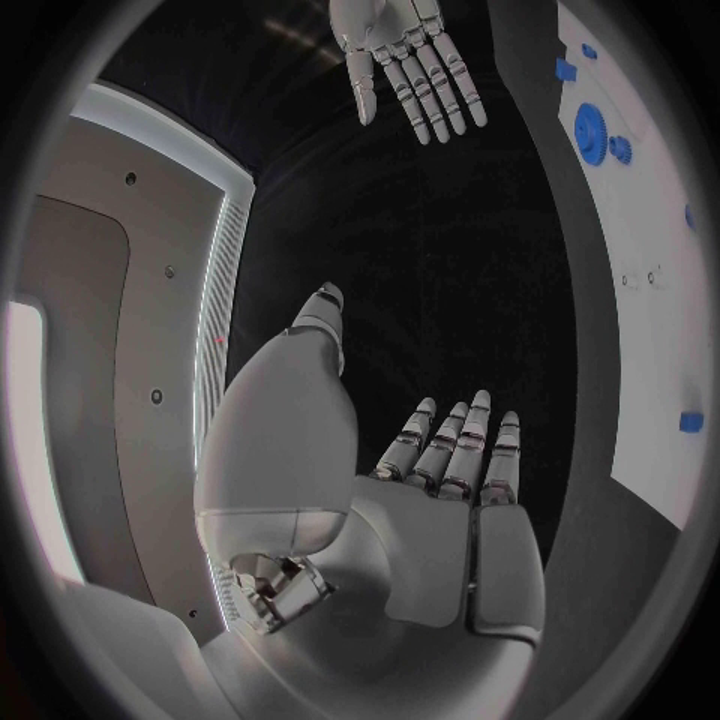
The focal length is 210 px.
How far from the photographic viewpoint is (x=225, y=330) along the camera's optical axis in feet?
3.647

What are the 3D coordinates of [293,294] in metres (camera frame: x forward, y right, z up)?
(0.823, -0.295, 0.228)

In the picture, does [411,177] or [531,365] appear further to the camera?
[411,177]

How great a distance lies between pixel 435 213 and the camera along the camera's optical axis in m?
0.539

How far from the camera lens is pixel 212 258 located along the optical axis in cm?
101.8

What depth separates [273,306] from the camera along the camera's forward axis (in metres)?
0.887

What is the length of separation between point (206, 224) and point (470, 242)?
1452 mm

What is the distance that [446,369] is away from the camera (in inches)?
21.06

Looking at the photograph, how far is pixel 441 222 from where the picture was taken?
1.747ft

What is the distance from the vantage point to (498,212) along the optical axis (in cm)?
44.4

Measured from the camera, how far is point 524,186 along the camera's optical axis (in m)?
0.400

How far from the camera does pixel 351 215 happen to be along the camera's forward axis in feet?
2.256

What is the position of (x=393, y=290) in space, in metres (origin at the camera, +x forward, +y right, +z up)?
(0.610, 0.094, 0.176)

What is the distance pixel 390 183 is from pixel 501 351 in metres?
0.564

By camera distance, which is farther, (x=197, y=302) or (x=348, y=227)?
(x=197, y=302)

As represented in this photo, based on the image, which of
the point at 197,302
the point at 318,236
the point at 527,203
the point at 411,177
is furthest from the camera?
the point at 197,302

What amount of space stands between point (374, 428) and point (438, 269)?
432mm

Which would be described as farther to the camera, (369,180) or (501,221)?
(369,180)

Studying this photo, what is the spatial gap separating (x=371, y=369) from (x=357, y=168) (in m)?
0.639

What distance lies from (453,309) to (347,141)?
76.7cm

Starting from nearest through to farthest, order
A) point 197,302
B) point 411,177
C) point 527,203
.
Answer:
1. point 527,203
2. point 411,177
3. point 197,302

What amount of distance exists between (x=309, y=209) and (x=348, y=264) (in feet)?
1.135

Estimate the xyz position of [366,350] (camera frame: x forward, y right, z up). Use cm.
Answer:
(65.2, 1.1, 3.0)
